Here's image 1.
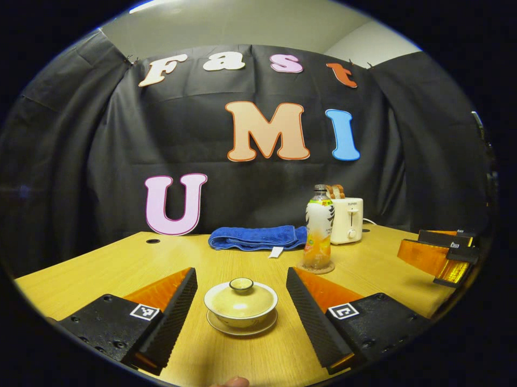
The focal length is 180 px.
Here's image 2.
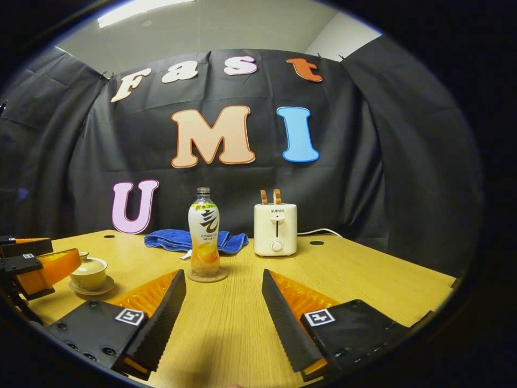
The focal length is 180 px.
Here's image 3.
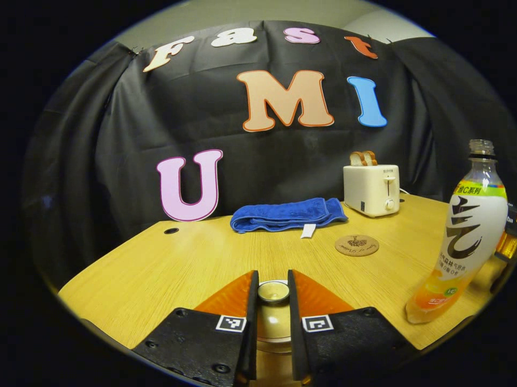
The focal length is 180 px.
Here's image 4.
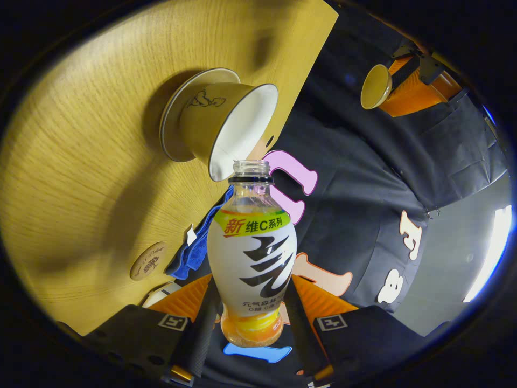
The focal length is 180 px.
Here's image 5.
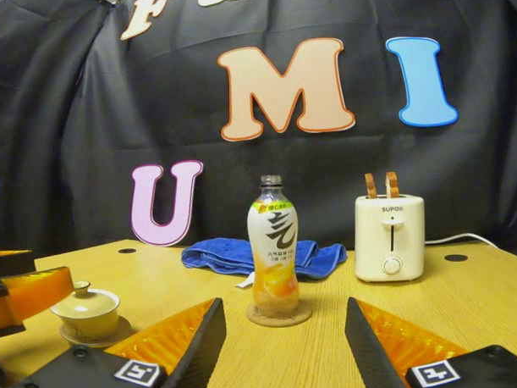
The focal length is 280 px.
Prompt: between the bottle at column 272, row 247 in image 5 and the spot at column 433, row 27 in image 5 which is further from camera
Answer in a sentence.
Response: Comparing the spot at column 433, row 27 in image 5 and the bottle at column 272, row 247 in image 5, the more distant object is the spot at column 433, row 27 in image 5.

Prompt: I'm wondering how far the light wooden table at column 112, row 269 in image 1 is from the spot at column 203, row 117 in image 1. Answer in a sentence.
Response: The light wooden table at column 112, row 269 in image 1 lies at a distance from the spot at column 203, row 117 in image 1 of about 0.678 meters.

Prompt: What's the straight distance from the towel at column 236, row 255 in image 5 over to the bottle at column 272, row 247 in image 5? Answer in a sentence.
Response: Going straight from the towel at column 236, row 255 in image 5 to the bottle at column 272, row 247 in image 5 covers 0.276 meters.

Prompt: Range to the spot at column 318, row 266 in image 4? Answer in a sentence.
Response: The spot at column 318, row 266 in image 4 lies at roughly 0.593 meters from the camera.

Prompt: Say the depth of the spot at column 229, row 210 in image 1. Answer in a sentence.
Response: The picture puts the spot at column 229, row 210 in image 1 at a depth of 0.656 meters.

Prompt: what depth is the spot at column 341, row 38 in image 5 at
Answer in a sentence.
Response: The camera sees the spot at column 341, row 38 in image 5 at a depth of 0.591 meters.

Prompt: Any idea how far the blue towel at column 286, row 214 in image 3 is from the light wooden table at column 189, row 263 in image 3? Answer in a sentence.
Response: The straight-line distance between the blue towel at column 286, row 214 in image 3 and the light wooden table at column 189, row 263 in image 3 is 0.303 meters.

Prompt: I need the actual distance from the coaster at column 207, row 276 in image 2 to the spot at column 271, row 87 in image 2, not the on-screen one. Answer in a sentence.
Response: The spot at column 271, row 87 in image 2 lies at a distance from the coaster at column 207, row 276 in image 2 of about 0.881 meters.

